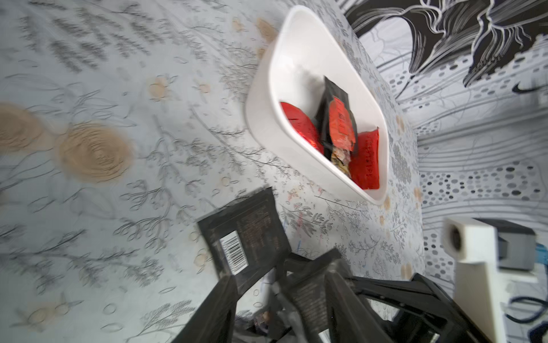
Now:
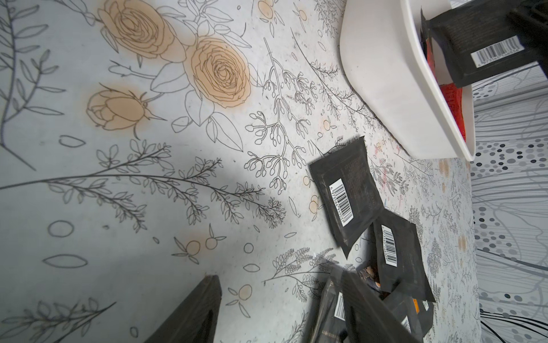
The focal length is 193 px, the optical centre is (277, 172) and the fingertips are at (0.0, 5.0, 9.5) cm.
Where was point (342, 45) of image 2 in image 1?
[247, 110]
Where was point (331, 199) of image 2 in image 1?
[222, 251]
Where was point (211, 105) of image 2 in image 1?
[79, 183]
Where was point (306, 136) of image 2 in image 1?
[197, 195]
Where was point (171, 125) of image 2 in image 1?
[28, 207]
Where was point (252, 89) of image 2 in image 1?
[133, 162]
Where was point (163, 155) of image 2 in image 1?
[14, 234]
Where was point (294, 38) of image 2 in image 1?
[192, 110]
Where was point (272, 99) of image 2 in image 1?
[157, 167]
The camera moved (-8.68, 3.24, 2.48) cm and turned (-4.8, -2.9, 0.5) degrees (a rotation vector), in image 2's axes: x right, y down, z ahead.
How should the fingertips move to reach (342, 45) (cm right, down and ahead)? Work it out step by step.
Same point in image 1: (247, 110)
Lens distortion: small
Corrected for the turn = (247, 110) rotated by (4.8, 2.9, -0.5) degrees = (256, 92)
Disparity in x = 256 - 342 = -86 px
Pixels from centre = 256 - 277 = -21 px
Depth = (focal length * move right - pixels from centre * move ahead) / disparity = (193 * (-8.68) - (-21) * 2.48) / (-86) = (-1675.24 - (-52.08)) / (-86) = -1623.16 / (-86) = 18.9 cm
Right of the camera ≈ 6.4 cm
Down from the camera ≈ -11.6 cm
From the fingertips = (right, down, depth) - fingertips = (6.4, -11.6, 18.9) - (0.0, 5.0, 9.5) = (6.4, -16.6, 9.4) cm
If I closed now, would that point be between the fingertips? no
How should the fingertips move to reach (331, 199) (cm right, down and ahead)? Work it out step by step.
Same point in image 1: (222, 251)
Lens distortion: small
Corrected for the turn = (222, 251) rotated by (4.8, 2.9, -0.5) degrees = (234, 232)
Disparity in x = 234 - 331 = -97 px
Pixels from centre = 234 - 277 = -43 px
Depth = (focal length * move right - pixels from centre * move ahead) / disparity = (193 * (-8.68) - (-43) * 2.48) / (-97) = (-1675.24 - (-106.64)) / (-97) = -1568.6 / (-97) = 16.2 cm
Right of the camera ≈ 4.6 cm
Down from the camera ≈ 2.1 cm
From the fingertips = (right, down, depth) - fingertips = (4.6, 2.1, 16.2) - (0.0, 5.0, 9.5) = (4.6, -2.9, 6.7) cm
If I closed now, would that point be between the fingertips? no
